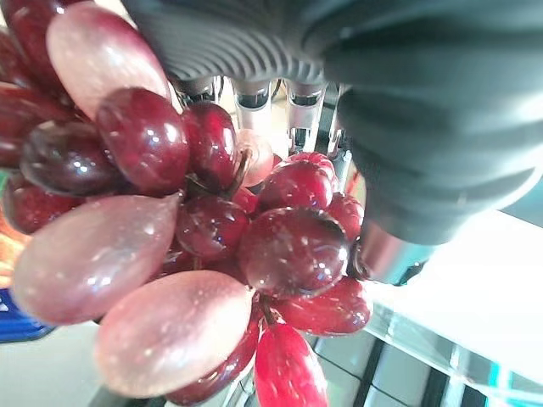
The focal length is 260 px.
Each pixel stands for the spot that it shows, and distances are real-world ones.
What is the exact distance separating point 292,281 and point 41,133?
8.4cm

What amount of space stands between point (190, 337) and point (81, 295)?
1.16 inches

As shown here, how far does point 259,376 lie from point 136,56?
4.41 inches

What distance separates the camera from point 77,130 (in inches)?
3.11

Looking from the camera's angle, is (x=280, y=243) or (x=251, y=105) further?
(x=251, y=105)

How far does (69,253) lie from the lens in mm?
69

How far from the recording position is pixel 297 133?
15.5 centimetres

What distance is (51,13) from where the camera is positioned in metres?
0.071

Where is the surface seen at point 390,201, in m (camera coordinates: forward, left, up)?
(0.067, -0.029, 0.005)

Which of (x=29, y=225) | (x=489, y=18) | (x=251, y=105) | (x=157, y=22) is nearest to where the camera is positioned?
(x=489, y=18)

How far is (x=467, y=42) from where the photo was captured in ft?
0.129

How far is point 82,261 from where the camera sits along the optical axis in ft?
0.226

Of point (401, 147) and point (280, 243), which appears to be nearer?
point (401, 147)

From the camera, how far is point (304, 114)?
14.1 centimetres

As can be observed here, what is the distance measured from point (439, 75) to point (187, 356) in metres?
0.084

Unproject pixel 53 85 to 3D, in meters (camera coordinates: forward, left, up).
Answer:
(0.081, 0.067, 0.041)

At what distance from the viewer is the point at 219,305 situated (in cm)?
8.1
